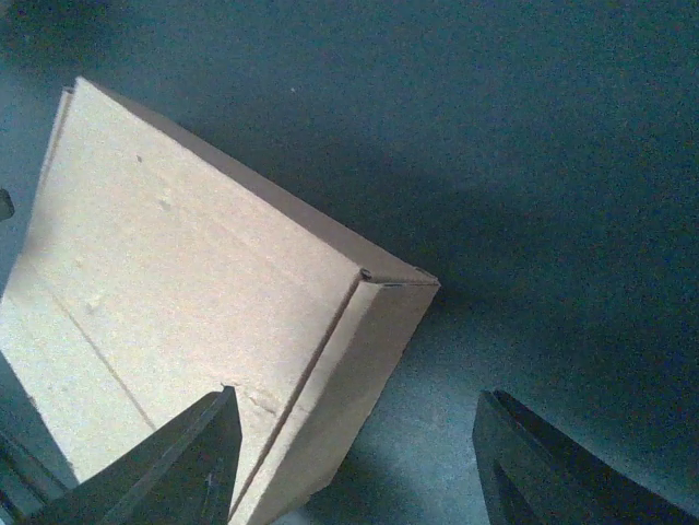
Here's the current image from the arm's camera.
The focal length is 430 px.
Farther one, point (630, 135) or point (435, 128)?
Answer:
Of the two, point (630, 135) and point (435, 128), the farther is point (435, 128).
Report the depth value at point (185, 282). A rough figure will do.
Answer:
The depth of point (185, 282) is 14 cm.
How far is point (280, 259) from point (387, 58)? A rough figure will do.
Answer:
Between point (280, 259) and point (387, 58), the distance is 10 cm.
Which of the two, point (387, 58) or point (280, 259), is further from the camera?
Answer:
Out of point (387, 58) and point (280, 259), the one further from the camera is point (387, 58).
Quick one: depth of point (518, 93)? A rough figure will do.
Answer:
From the look of it, point (518, 93) is 14 cm from the camera.
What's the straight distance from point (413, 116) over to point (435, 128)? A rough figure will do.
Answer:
The direct distance between point (413, 116) and point (435, 128) works out to 1 cm.
